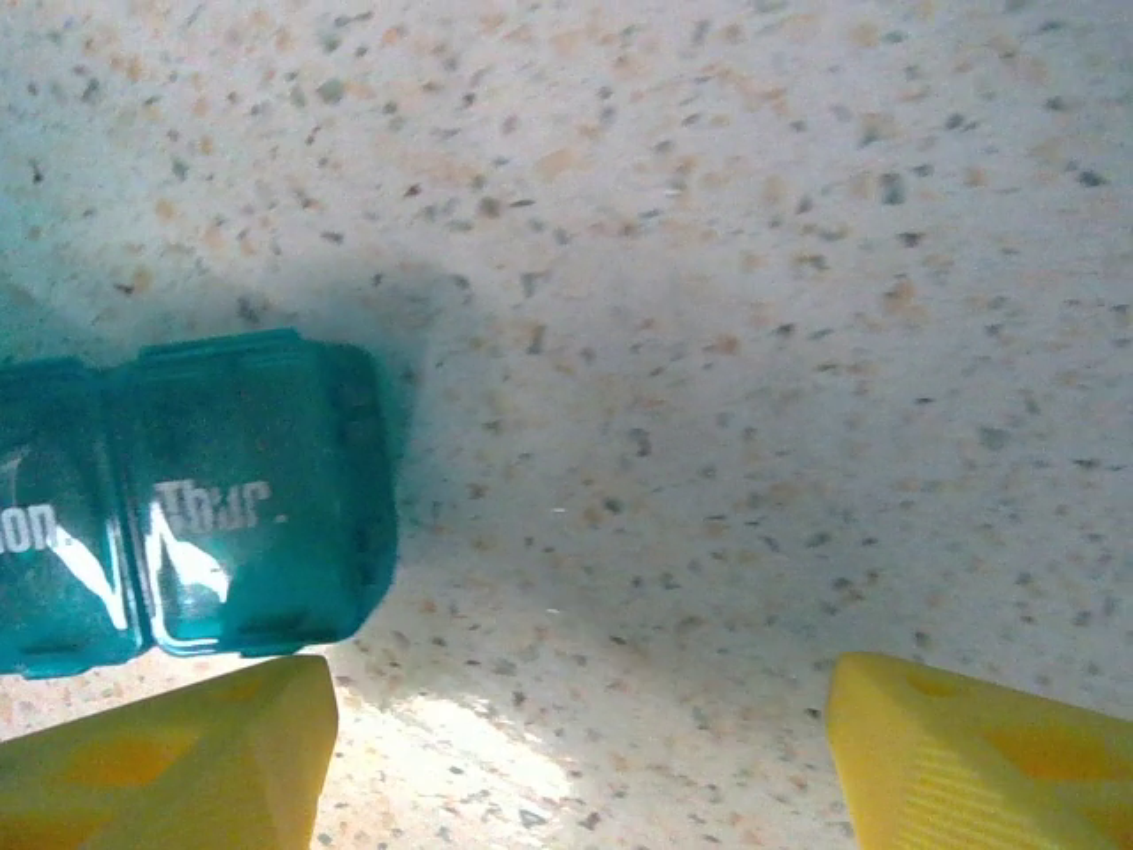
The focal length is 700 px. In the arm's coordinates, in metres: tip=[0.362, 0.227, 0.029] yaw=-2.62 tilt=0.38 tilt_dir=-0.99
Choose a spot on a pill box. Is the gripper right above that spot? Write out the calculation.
Pill box: at (197, 505)
Where the gripper would land: (581, 641)
Gap right in the image ≈ -0.049 m
Gap up in the image ≈ 0.026 m
Image right, in the arm's axes = (cos(yaw), sin(yaw)) = (cos(-2.62), sin(-2.62)) = (-0.867, -0.498)
Image up, in the arm's axes = (-sin(yaw), cos(yaw)) = (0.498, -0.867)
Move = gap right × image right + gap up × image up = -0.049 × (-0.867, -0.498) + 0.026 × (0.498, -0.867) = (0.055, 0.002) m
Goal = tip + move = (0.362, 0.227) + (0.055, 0.002) = (0.417, 0.229) m
Length of the move = √(0.055² + 0.002²) = 0.055 m
Lined up (within 0.02 m)? 0.055 ≥ 0.02, so no
